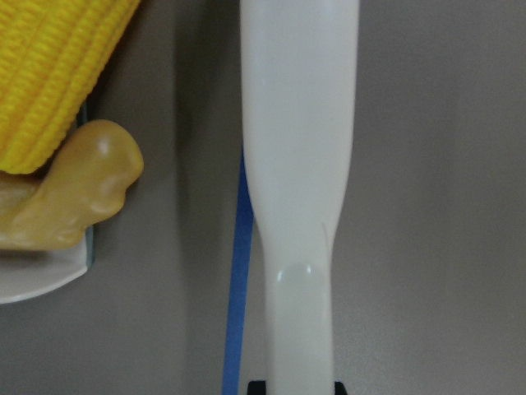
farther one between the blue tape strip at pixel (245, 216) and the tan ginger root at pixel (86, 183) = blue tape strip
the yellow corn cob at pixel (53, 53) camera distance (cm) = 16
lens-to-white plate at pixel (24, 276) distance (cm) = 20
